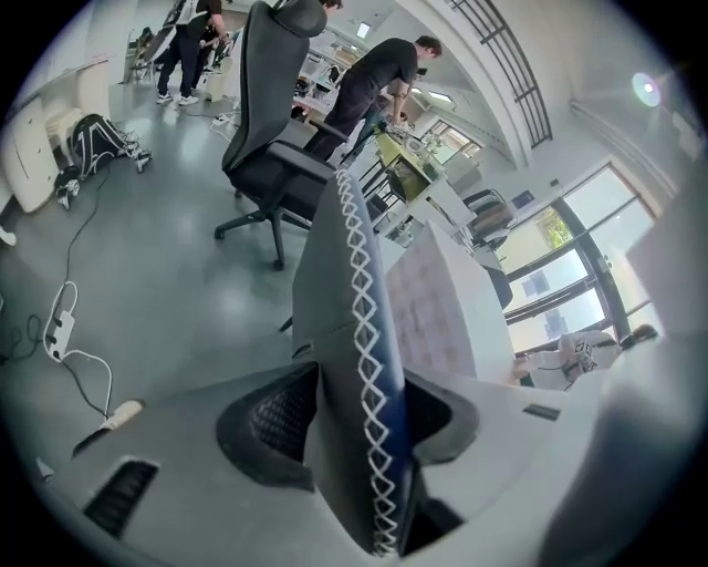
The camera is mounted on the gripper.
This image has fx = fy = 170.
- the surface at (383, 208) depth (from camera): 140.6 centimetres
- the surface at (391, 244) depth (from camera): 89.0 centimetres
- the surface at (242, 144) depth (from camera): 40.9 centimetres
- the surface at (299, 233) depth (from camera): 110.5 centimetres
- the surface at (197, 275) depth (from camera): 64.0 centimetres
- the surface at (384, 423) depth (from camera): 6.3 centimetres
